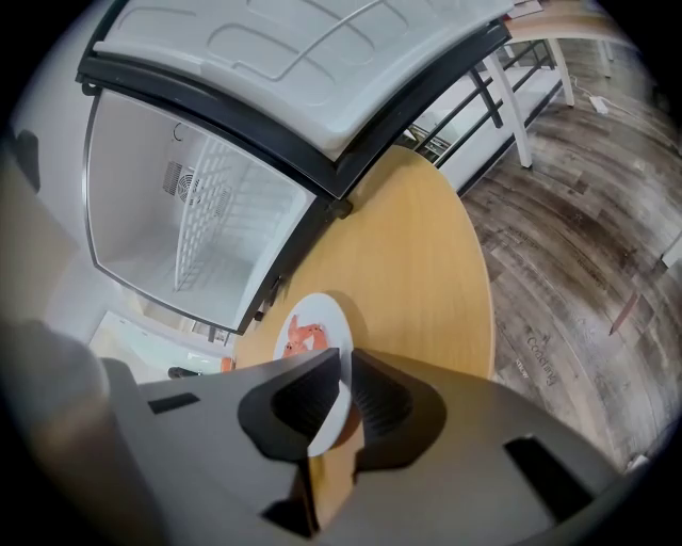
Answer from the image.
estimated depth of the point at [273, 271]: 26 cm.
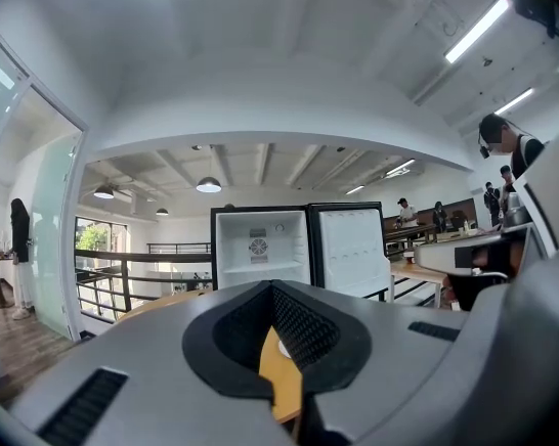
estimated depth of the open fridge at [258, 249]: 79 cm.
